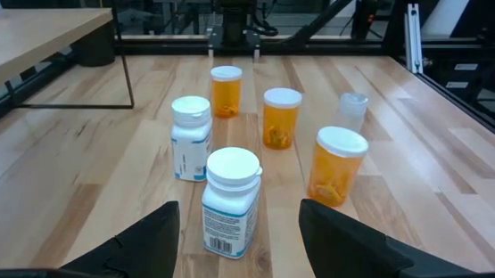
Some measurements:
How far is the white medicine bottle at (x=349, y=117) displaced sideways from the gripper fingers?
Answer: Right 15.6 cm.
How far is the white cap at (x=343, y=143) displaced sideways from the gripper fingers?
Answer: Right 10.6 cm.
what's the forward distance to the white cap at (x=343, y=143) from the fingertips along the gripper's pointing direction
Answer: 15.1 cm.
